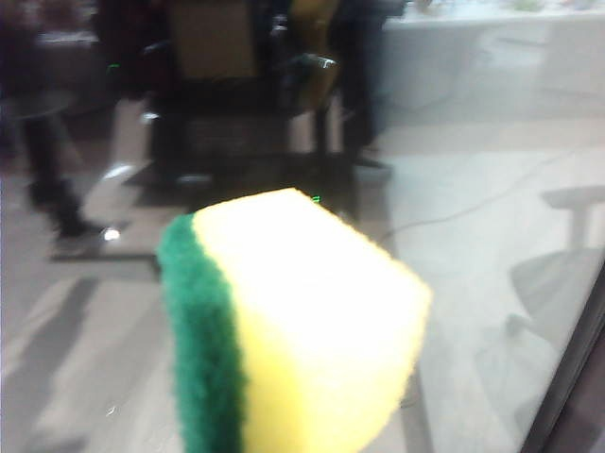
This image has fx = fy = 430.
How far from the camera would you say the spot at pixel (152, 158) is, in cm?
133.7 cm
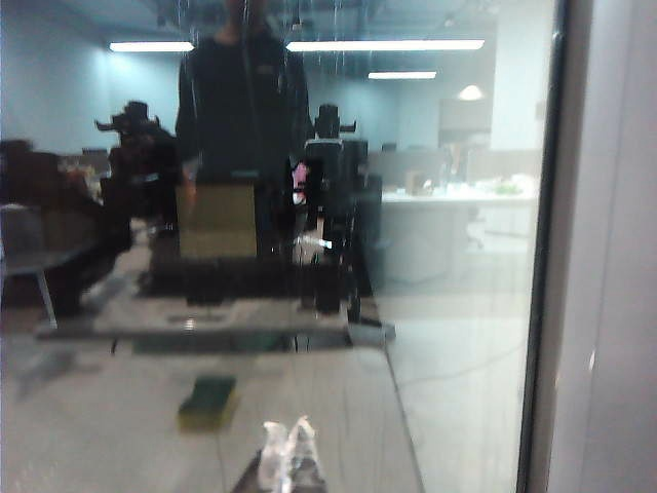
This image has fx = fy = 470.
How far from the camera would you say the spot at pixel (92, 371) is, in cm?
91.0 cm
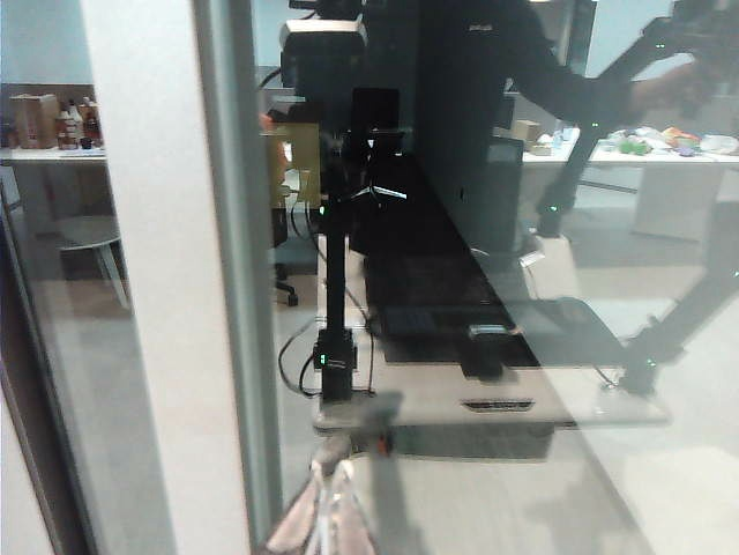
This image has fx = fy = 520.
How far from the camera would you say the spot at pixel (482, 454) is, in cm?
93.8 cm
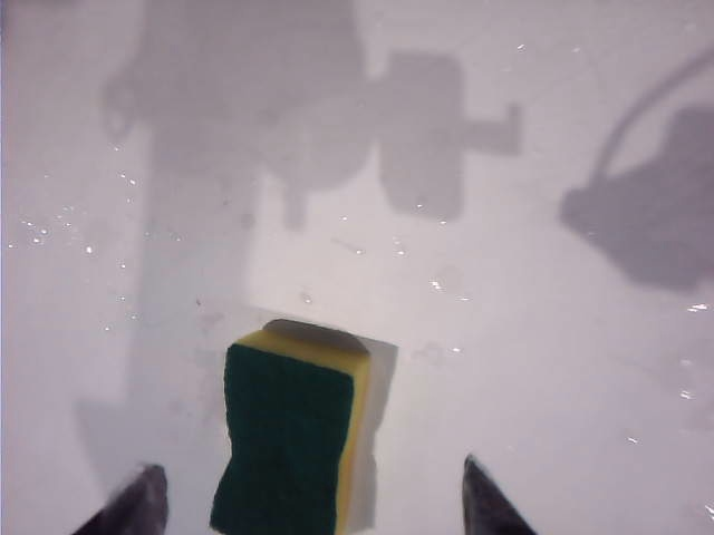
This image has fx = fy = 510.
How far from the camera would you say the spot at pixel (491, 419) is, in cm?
24.5 cm
